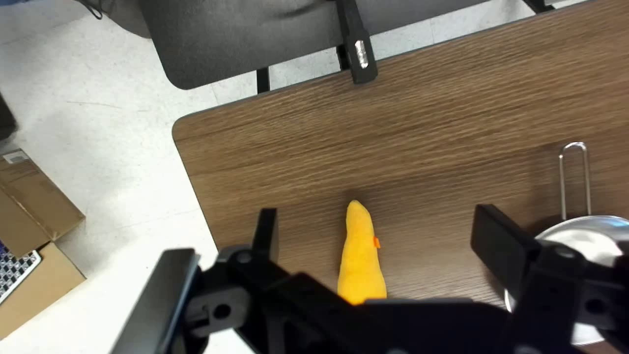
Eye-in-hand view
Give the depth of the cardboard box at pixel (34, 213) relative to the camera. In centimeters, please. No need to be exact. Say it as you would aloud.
one hundred three centimetres
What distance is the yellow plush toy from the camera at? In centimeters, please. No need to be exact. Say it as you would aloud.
thirty centimetres
